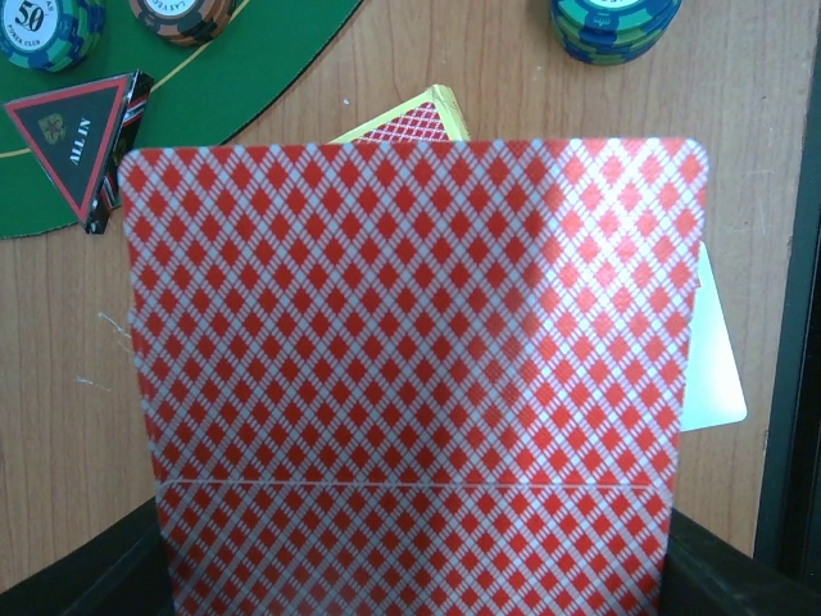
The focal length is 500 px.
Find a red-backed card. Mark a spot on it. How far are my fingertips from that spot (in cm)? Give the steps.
Where the fingertips would meet: pixel (409, 491), depth ~ 9.5 cm
Red-backed card: pixel (412, 349), depth ~ 5.7 cm
Forward = object depth - fingertip depth = 5.7 - 9.5 = -3.8 cm
Right of the fingertips ~ 0.0 cm
Down from the fingertips ~ -3.0 cm
Distance = sqrt(forward**2 + right**2 + down**2) = sqrt((-3.8)**2 + 0.0**2 + (-3.0)**2) = 4.8 cm
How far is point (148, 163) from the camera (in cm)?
5.4
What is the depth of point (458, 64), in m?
0.179
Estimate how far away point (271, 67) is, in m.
0.192
